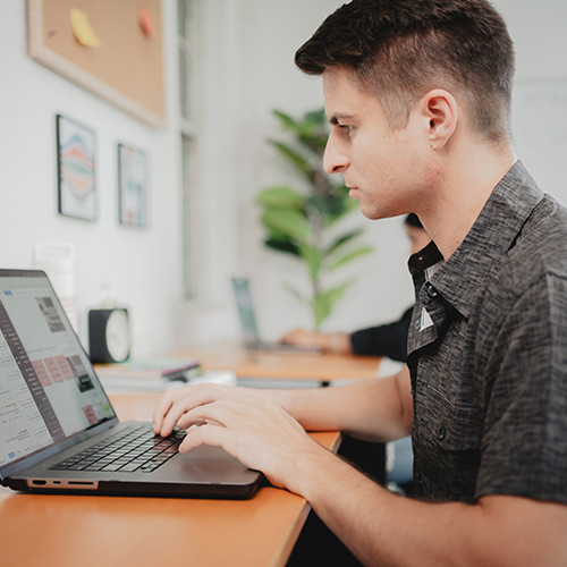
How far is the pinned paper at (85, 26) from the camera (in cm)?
170.9
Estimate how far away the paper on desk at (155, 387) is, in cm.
152.1
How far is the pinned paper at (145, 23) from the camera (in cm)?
220.8
